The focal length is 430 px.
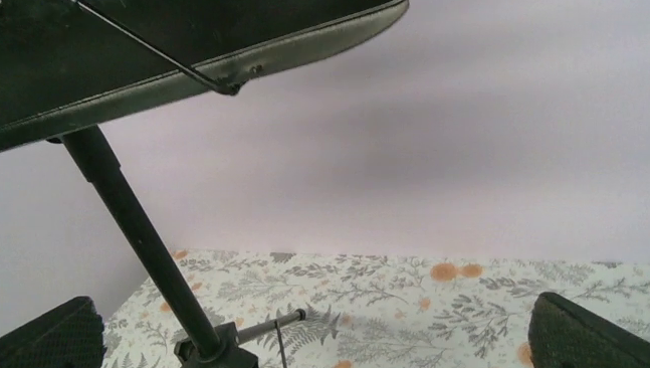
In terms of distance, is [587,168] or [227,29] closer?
[227,29]

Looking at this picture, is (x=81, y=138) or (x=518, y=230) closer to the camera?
(x=81, y=138)

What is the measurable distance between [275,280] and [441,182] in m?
0.341

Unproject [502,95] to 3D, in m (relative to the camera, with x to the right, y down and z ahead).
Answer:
(0.213, -0.107, 0.521)

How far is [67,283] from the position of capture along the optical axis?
0.807 m

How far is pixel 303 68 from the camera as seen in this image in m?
0.603

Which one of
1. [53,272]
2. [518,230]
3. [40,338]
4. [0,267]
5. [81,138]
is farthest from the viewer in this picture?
[53,272]

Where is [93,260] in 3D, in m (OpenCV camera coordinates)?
(-0.467, 0.155, 0.855)

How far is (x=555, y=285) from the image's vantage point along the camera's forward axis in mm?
582

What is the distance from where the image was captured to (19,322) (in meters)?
0.731

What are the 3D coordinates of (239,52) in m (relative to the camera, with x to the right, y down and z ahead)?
(-0.034, -0.052, 0.169)

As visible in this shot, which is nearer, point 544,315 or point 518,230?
point 544,315

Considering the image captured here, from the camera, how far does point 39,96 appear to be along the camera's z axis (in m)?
0.194

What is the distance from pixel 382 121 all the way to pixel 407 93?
5.6cm

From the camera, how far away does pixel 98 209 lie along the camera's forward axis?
0.872 metres

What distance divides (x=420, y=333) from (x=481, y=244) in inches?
6.58

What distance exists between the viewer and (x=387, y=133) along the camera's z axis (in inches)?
23.99

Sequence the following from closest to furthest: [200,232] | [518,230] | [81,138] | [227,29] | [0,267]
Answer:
[227,29]
[81,138]
[518,230]
[0,267]
[200,232]

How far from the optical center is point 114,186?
0.853ft

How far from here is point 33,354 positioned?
73mm

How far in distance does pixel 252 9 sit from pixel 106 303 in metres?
0.888

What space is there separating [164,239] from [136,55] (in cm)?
86.7

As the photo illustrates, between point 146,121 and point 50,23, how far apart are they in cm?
64.6
